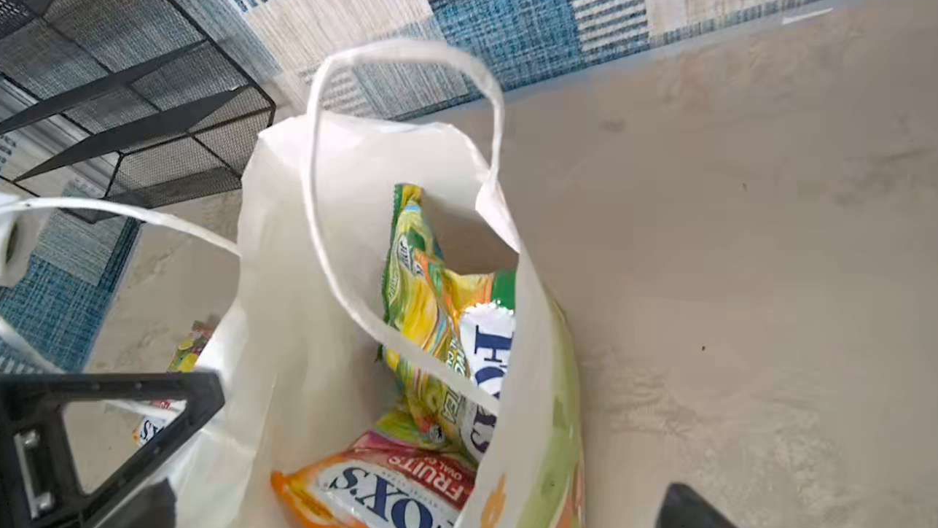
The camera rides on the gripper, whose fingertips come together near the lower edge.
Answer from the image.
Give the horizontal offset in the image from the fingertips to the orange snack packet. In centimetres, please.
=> 1.6 cm to the left
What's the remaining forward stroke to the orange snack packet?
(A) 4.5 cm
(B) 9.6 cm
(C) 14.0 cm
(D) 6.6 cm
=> (B)
